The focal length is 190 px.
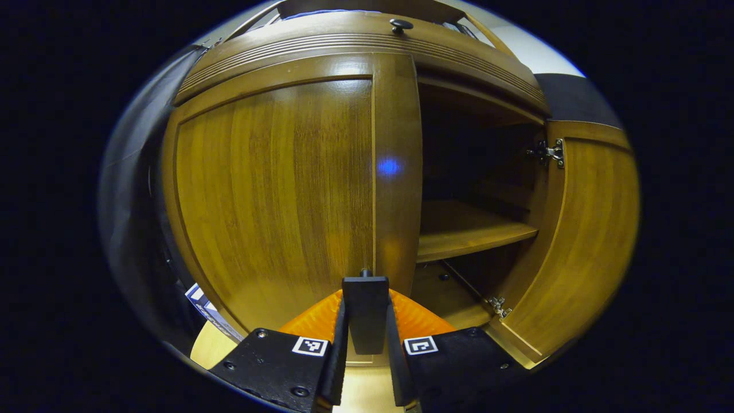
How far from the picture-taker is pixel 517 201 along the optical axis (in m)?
0.251

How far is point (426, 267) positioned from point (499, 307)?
30.4 cm

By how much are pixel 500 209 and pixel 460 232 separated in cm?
15.0

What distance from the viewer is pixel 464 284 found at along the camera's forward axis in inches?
17.12

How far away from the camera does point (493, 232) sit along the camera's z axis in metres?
0.219

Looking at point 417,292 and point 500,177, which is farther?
point 417,292

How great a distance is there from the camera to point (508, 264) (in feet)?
0.930

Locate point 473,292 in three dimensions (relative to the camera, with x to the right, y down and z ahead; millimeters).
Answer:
(288, 258, 387)

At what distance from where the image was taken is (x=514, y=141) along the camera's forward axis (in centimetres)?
22.9

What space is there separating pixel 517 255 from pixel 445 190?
0.801 ft

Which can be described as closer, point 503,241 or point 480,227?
point 503,241

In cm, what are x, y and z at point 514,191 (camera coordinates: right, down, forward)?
(27.2, -3.5, 25.6)

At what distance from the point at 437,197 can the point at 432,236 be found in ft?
0.748

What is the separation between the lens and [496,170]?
29.5 centimetres

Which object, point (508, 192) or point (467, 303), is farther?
point (467, 303)

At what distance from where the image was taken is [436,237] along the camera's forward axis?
225 mm

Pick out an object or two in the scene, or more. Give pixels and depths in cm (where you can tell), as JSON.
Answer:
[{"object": "round dark knob", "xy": [401, 24]}, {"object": "bare wooden shelf", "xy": [470, 235], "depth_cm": 21.9}]

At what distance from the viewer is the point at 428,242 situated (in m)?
0.210
